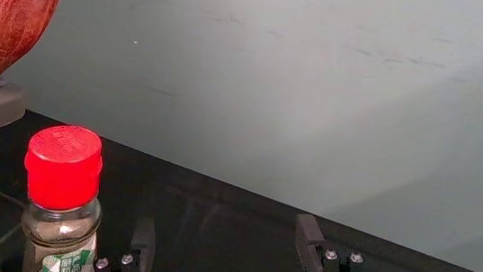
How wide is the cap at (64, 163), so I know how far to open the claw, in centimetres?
2.9cm
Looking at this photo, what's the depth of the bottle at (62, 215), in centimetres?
14.6cm
